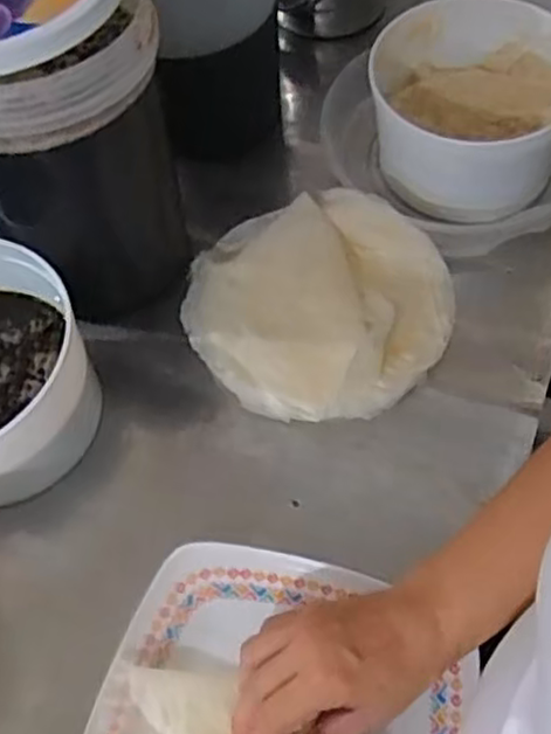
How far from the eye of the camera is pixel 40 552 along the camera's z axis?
22.58 inches

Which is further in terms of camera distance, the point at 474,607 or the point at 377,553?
the point at 377,553

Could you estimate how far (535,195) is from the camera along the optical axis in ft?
2.196

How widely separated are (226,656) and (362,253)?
1.092ft

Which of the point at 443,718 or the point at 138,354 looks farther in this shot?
the point at 138,354

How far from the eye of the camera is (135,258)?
70.2 cm

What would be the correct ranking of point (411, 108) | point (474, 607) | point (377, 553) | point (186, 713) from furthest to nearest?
point (411, 108)
point (377, 553)
point (186, 713)
point (474, 607)

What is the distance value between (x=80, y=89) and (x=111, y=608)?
0.337 m

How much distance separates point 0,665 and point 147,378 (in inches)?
9.15

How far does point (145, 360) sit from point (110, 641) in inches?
8.61

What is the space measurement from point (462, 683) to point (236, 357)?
0.939 feet

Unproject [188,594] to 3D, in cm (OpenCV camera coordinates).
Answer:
(-5.6, 15.0, 52.0)

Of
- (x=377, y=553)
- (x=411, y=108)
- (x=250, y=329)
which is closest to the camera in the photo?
(x=377, y=553)

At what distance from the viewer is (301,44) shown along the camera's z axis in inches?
33.97

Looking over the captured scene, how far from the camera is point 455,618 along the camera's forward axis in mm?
440

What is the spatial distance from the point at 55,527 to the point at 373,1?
0.627 metres

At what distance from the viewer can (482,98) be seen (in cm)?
71.1

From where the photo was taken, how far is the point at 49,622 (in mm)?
550

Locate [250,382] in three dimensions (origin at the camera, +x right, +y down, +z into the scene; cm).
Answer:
(-1.8, 1.3, 60.4)

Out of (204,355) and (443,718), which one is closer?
(443,718)

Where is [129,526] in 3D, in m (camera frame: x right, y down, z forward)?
(-0.105, 0.117, 0.580)

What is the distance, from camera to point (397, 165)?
68.3 centimetres

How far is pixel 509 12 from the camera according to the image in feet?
2.290
